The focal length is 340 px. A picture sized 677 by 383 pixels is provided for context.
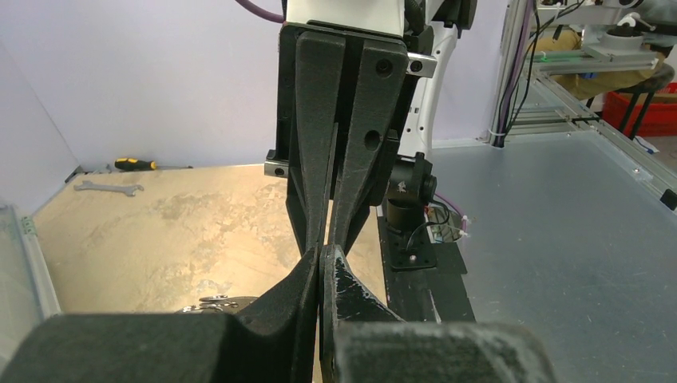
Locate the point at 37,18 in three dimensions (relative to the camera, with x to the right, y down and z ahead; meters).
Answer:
(-0.599, -0.344, 0.666)

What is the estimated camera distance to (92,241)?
2.061 ft

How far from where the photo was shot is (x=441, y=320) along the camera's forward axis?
17.88 inches

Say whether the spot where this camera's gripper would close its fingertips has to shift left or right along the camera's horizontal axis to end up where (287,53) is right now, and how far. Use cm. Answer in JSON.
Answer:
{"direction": "left", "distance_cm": 1.9}

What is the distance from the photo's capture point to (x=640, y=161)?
0.699 metres

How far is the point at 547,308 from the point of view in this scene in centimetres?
45.7

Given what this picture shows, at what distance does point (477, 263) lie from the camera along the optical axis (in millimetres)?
523

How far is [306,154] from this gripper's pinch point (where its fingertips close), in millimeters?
45

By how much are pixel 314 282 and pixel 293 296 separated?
17 millimetres

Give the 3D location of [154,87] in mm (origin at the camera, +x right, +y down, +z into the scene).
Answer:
(-416, -235, 747)

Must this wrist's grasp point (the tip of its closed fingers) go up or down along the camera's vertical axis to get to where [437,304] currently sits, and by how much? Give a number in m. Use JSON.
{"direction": "down", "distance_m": 0.128}

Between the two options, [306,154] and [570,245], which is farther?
[570,245]

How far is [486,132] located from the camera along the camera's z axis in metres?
0.799

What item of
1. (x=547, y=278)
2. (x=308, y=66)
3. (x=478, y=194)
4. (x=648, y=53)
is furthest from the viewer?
(x=648, y=53)

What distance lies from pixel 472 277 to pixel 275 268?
0.304 metres

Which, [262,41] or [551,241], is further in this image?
[262,41]

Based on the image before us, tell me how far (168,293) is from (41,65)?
60.2 centimetres

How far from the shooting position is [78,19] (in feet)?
2.183

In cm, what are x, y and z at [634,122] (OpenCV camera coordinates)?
(154.6, -38.3, 180.5)

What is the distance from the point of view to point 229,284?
20.91 inches

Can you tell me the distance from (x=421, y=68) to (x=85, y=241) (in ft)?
2.324

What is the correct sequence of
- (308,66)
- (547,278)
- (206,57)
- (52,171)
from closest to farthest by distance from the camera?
(308,66), (547,278), (206,57), (52,171)

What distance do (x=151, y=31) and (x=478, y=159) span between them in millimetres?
727

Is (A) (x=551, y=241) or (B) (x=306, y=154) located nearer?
(B) (x=306, y=154)

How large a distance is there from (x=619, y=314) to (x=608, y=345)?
0.054 m

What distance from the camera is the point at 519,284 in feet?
1.603

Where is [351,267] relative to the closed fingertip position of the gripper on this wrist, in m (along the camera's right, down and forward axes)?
(0.020, 0.092, 0.395)
